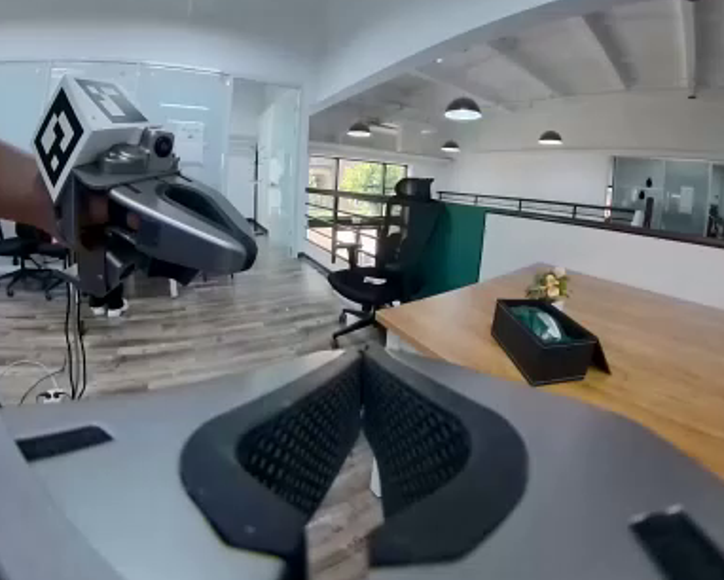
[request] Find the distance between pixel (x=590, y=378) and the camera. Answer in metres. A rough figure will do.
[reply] 0.5 m.
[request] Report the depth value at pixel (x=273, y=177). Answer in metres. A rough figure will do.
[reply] 4.2 m.
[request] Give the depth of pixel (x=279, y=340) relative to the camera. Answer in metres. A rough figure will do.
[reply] 2.0 m.
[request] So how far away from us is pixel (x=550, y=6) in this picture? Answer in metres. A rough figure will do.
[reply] 0.8 m.
